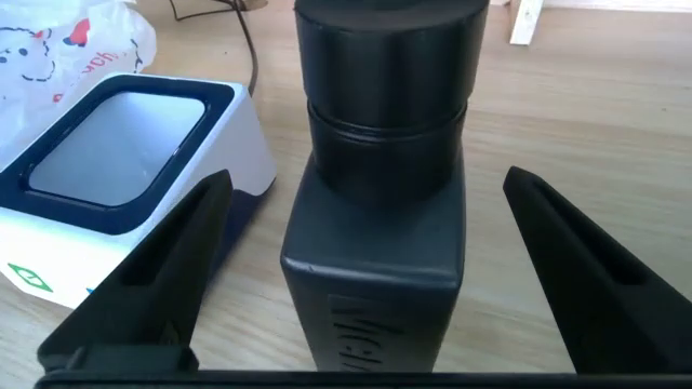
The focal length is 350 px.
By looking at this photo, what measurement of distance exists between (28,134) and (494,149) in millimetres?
309

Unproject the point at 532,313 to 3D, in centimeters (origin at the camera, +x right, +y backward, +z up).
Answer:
(8.5, -15.5, -5.2)

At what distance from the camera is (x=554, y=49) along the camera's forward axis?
31.1 centimetres

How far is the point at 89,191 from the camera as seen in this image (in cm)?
14.6

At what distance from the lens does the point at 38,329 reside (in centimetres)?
17.2

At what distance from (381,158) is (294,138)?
0.20 meters

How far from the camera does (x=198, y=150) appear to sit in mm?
150

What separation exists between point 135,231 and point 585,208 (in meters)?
0.22

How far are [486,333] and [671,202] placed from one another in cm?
13.6

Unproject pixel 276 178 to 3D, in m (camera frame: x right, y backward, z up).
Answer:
(-0.042, -0.227, 0.011)

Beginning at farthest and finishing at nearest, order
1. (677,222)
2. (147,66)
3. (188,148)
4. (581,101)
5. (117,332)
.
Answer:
(147,66)
(581,101)
(677,222)
(188,148)
(117,332)

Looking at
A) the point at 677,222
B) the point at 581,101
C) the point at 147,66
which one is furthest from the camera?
the point at 147,66

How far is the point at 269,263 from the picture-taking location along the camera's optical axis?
7.28 inches

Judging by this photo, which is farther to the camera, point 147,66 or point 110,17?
point 147,66

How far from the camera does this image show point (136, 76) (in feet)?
0.63

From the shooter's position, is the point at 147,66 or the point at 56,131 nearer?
the point at 56,131

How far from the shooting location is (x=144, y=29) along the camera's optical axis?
339 mm

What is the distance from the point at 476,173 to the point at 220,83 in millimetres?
156

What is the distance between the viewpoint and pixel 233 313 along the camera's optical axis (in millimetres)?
168

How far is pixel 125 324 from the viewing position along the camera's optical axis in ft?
0.21

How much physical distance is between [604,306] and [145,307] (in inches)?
3.70

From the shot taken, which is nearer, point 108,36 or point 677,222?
point 677,222

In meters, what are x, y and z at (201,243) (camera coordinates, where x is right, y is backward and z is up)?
(-0.037, -0.093, -0.013)
